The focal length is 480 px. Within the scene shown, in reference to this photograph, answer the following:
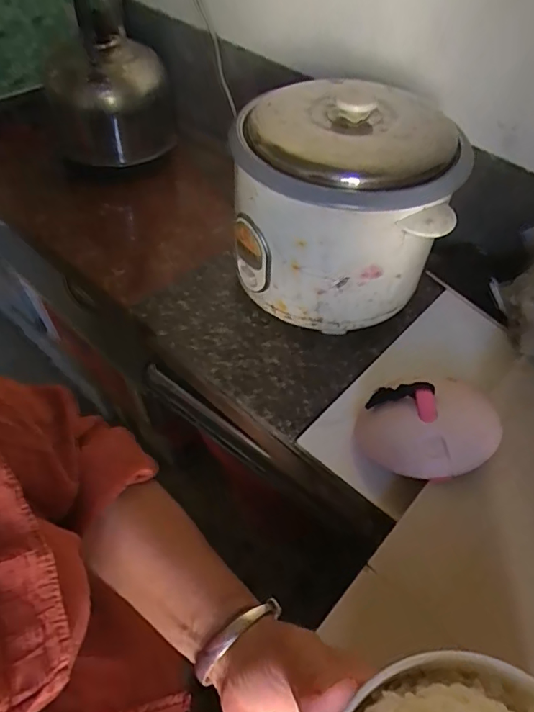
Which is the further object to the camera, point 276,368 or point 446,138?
point 276,368

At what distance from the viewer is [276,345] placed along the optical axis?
70.3cm

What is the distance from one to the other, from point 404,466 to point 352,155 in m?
0.363

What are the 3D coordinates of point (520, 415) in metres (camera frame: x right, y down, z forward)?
(0.318, 0.075, 0.600)

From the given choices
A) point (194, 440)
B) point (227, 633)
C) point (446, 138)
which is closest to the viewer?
point (227, 633)

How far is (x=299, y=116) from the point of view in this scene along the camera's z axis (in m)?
0.641

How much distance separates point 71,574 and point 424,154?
0.539 m

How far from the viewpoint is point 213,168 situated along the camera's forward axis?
1.019m

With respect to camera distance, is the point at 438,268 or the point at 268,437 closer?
the point at 268,437

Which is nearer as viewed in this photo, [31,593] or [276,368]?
[31,593]

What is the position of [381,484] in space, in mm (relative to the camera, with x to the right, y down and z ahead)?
(132, 148, 553)

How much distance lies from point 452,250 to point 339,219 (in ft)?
1.277

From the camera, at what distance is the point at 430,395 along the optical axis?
1.779ft

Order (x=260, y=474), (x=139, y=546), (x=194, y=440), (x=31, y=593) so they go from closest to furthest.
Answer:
(x=31, y=593) → (x=139, y=546) → (x=260, y=474) → (x=194, y=440)

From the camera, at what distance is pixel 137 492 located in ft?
1.043

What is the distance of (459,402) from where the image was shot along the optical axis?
535 millimetres

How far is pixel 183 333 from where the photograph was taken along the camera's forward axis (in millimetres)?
717

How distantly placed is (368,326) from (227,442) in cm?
32.4

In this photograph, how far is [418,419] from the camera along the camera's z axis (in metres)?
0.536

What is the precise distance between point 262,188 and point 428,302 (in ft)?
1.139

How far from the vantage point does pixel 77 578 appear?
0.853ft

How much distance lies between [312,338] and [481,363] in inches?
9.14

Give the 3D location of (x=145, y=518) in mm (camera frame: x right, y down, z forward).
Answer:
(-77, 103, 303)
